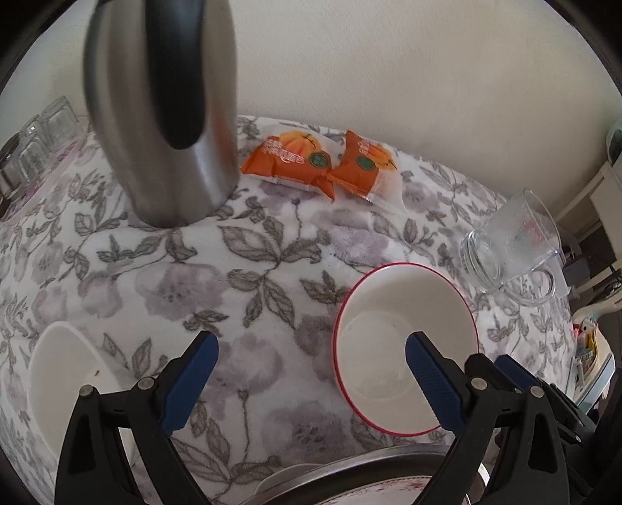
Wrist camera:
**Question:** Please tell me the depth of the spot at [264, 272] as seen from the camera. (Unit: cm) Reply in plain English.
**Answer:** Roughly 19.4 cm from the viewpoint.

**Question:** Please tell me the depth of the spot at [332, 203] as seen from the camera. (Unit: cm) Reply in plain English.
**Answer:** Roughly 23.7 cm from the viewpoint.

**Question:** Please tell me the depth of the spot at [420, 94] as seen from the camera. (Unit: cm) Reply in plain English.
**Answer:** Roughly 25.7 cm from the viewpoint.

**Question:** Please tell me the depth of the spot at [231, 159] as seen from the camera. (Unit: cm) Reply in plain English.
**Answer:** Roughly 19.6 cm from the viewpoint.

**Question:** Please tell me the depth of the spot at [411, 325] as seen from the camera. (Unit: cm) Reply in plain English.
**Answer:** Roughly 19.4 cm from the viewpoint.

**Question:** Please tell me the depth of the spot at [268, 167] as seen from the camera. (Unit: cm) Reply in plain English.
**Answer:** Roughly 21.1 cm from the viewpoint.

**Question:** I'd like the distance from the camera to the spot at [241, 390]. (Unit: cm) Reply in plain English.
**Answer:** Close to 15.5 cm.

